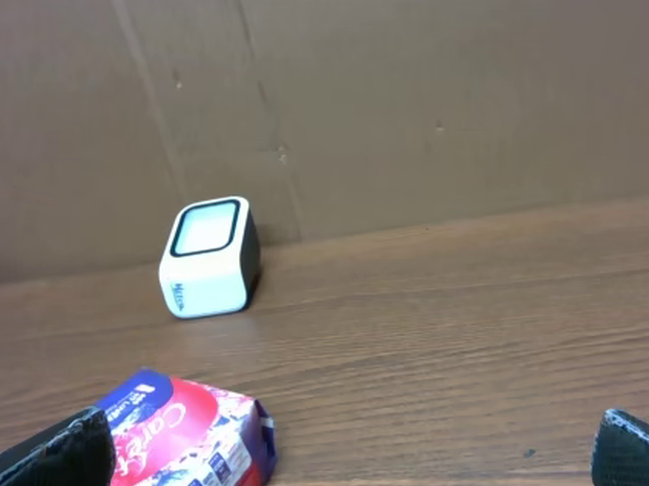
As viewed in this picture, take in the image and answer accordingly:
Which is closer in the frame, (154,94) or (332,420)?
(332,420)

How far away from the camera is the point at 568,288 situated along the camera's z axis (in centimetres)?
43.0

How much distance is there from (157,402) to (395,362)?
7.07 inches

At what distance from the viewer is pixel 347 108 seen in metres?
0.58

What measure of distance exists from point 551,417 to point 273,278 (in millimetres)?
349

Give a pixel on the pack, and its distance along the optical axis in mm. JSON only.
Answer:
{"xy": [178, 446], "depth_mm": 283}

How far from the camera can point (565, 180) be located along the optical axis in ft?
1.88

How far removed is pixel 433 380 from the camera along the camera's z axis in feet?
1.20

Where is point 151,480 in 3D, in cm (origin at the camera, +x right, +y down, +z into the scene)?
(-9.2, 12.6, 26.5)

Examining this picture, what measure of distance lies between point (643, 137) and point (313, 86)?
0.38 meters

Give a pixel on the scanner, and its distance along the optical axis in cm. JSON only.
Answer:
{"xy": [209, 256], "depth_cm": 51.8}

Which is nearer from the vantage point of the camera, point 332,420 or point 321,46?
point 332,420

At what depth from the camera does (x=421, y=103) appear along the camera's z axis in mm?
566

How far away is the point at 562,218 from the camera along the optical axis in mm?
557

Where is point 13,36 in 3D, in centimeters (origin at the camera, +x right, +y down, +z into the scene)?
(-37.1, -24.7, 61.5)

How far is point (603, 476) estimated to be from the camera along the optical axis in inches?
3.47

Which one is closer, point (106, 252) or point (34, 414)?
point (34, 414)

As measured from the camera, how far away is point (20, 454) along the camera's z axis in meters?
0.07

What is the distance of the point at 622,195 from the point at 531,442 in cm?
39.6
